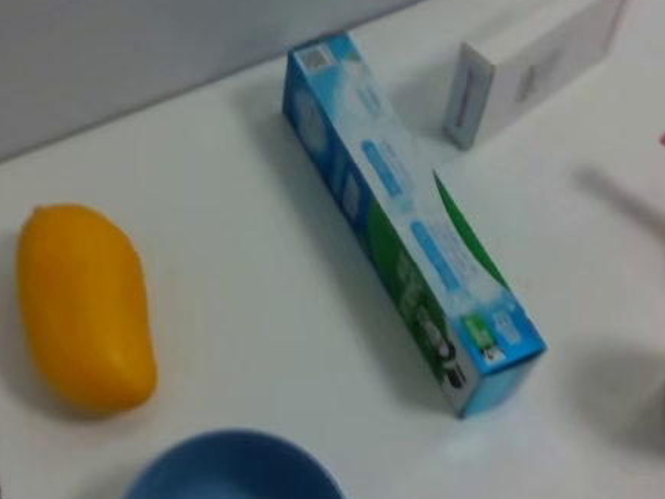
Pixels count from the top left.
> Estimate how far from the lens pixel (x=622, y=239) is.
Approx. 61.4 centimetres.
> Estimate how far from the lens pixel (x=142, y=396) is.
Approx. 46.5 centimetres.
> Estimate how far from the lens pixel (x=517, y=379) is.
Approx. 51.4 centimetres.
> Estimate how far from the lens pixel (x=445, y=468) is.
Approx. 50.5 centimetres.
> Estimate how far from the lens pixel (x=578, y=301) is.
Approx. 58.2 centimetres.
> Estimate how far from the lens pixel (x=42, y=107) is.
Approx. 54.9 centimetres.
